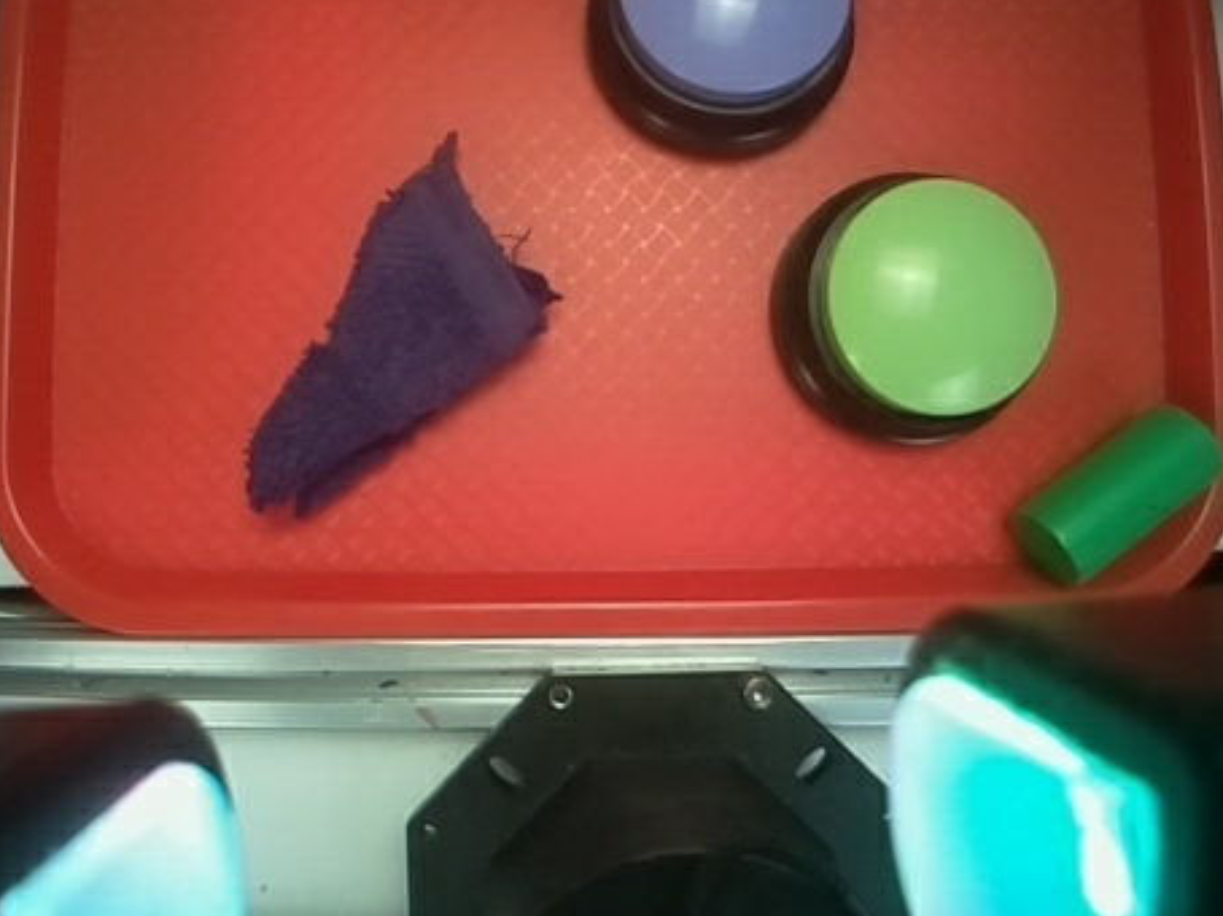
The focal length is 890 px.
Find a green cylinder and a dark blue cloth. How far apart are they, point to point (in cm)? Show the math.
Green cylinder: pixel (1121, 491), depth ≈ 27.5 cm
Dark blue cloth: pixel (394, 335), depth ≈ 28.5 cm
Offset in the image plane ≈ 23.7 cm
Depth offset = 28.5 - 27.5 = 1.0 cm
Straight-line distance = sqrt(offset in the image plane^2 + depth offset^2) = sqrt(23.7^2 + 1.0^2) = 23.7 cm
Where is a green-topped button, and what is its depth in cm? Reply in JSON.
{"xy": [925, 303], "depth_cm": 26.0}
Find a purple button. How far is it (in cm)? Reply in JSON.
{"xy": [728, 1], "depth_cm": 26.4}
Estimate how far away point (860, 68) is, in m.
0.300
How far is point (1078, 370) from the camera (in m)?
0.296
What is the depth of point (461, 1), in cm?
29.9
